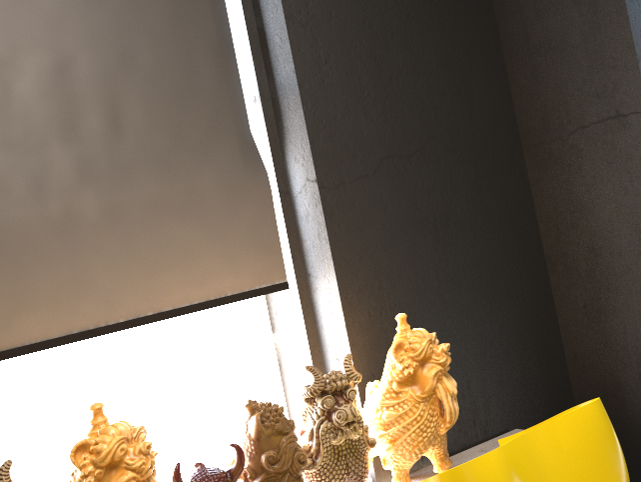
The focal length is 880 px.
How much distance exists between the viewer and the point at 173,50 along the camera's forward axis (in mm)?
3309

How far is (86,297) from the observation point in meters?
3.07

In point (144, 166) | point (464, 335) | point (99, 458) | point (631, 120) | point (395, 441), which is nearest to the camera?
point (99, 458)

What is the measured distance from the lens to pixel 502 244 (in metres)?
3.81

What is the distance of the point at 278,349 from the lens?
3.73m

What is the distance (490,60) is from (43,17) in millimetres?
1907

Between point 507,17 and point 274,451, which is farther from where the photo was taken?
point 507,17

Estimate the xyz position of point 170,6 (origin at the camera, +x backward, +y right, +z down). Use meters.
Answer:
(-3.32, -0.57, -0.89)

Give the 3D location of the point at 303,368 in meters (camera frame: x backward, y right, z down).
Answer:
(-3.59, -0.07, 0.51)

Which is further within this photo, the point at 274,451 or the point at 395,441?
the point at 395,441

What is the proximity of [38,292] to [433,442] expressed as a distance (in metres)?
1.41

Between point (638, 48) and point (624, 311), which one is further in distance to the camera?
point (624, 311)

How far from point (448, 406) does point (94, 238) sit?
134cm

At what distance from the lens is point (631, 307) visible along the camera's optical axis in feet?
11.8

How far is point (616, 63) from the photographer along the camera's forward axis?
11.2 feet

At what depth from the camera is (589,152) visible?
3.62 m

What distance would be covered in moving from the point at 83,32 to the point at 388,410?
5.56 feet

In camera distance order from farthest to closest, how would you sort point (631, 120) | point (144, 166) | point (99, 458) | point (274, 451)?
1. point (631, 120)
2. point (144, 166)
3. point (274, 451)
4. point (99, 458)

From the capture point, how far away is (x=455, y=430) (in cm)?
359

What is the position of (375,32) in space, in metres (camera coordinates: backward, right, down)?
(-3.55, 0.23, -0.85)

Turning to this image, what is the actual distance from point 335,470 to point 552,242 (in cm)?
160

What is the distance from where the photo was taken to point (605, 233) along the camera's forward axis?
364 centimetres

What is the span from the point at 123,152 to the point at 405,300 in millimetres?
1233
